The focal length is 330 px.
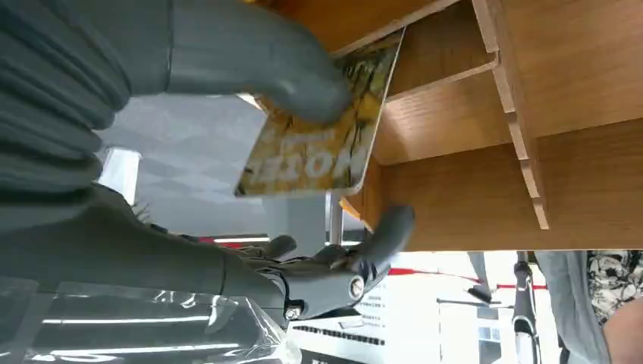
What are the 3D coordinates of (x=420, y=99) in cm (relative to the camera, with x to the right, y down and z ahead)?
(5.5, -4.7, 18.1)

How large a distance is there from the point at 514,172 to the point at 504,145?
0.019 metres

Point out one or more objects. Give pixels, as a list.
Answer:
- yellow patterned card (311, 149)

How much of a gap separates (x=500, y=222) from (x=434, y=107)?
0.073 metres

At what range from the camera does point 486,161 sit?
19.6 cm

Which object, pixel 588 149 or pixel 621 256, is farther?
pixel 621 256

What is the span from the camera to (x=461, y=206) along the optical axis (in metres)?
0.195

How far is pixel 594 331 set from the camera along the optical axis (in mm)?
643

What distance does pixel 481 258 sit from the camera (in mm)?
3150

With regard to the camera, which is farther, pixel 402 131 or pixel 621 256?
pixel 621 256

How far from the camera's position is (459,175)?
0.203 m

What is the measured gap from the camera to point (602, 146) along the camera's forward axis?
16.1 cm

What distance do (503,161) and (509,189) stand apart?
0.71 inches

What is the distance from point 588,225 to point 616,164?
1.29 inches

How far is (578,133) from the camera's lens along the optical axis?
169mm

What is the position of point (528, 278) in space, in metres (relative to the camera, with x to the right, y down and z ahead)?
(1.075, 0.492, 1.694)

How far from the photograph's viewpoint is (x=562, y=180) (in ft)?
0.544
